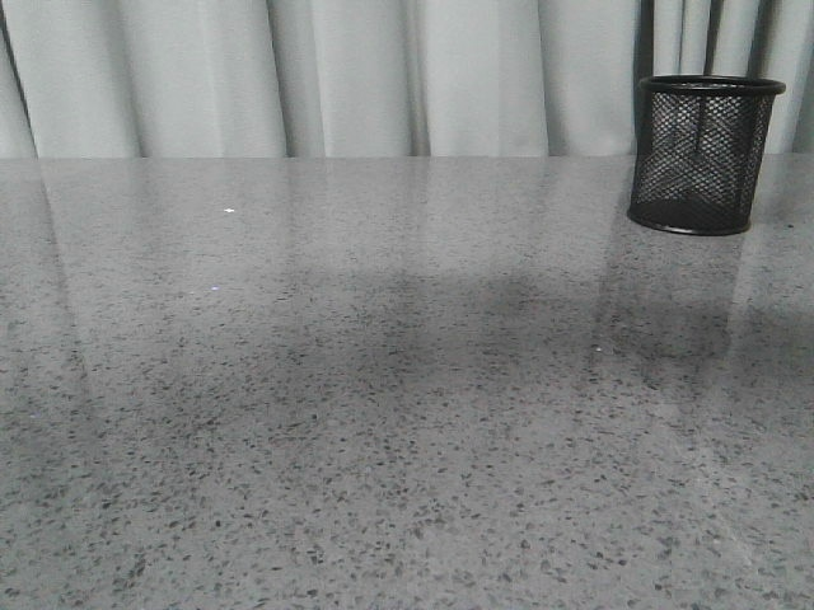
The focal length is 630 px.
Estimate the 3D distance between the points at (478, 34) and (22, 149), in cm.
49.4
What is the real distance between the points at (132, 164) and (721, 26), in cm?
64.5
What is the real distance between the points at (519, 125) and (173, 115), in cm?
38.0
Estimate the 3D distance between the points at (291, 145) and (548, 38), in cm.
30.8
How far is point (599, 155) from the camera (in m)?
0.711
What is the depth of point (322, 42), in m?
0.634
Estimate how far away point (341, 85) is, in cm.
64.3
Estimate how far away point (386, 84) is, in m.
0.649
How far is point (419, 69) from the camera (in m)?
0.696
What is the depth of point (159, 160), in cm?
71.3
